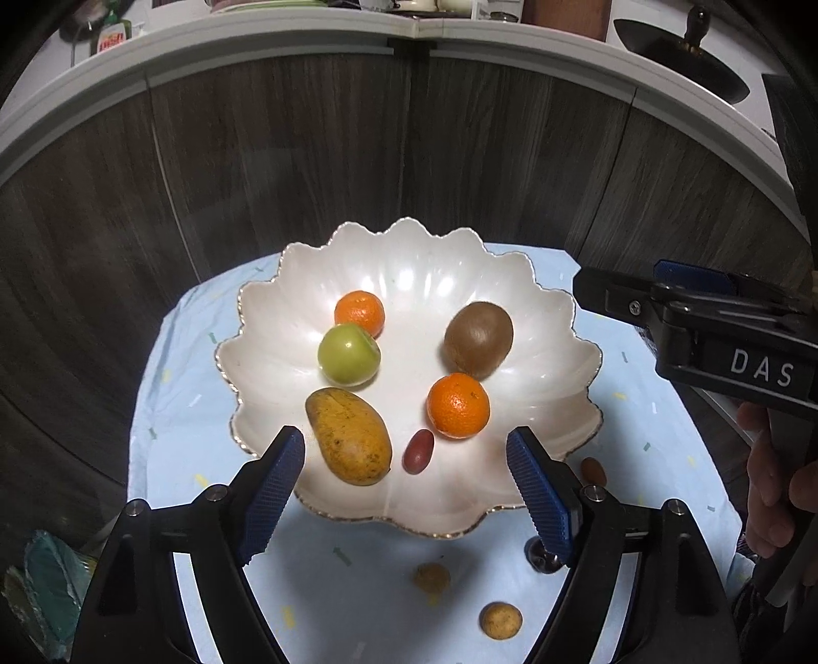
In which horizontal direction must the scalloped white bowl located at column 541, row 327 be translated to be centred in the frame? Left
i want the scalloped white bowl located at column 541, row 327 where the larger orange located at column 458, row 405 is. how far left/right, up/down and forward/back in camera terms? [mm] Left by 88 mm / down by 57 mm / back by 61 mm
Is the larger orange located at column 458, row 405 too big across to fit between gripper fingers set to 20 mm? Yes
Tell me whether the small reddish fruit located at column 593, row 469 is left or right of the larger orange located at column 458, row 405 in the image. Right
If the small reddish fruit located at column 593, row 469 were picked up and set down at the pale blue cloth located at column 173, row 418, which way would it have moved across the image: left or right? Left
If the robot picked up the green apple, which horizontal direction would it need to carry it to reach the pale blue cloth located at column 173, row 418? Left
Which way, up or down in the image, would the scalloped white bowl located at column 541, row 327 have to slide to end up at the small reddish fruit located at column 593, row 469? Down
